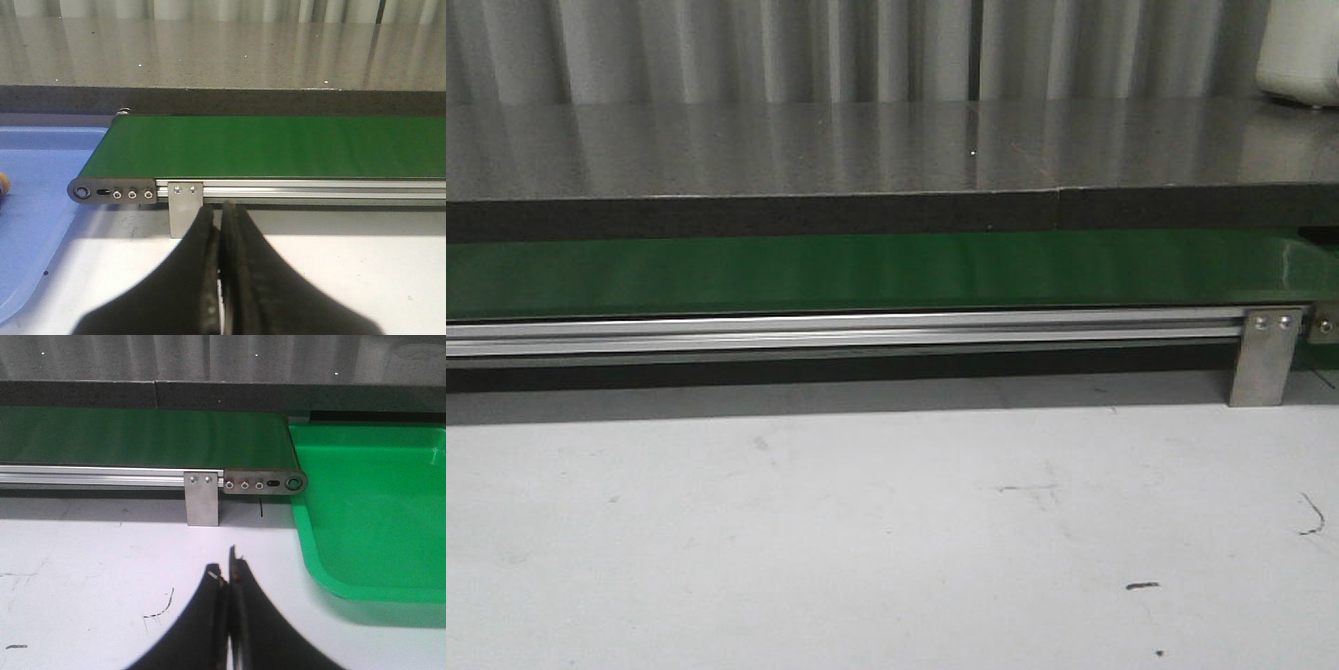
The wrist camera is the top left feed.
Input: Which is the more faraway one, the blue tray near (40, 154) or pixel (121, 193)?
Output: blue tray near (40, 154)
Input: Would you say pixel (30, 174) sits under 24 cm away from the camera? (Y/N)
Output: N.
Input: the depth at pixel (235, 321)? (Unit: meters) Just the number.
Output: 0.08
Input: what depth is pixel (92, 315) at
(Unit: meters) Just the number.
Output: 0.06
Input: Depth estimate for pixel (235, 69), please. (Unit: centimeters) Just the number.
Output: 57
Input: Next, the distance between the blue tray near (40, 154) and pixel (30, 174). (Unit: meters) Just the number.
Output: 0.05
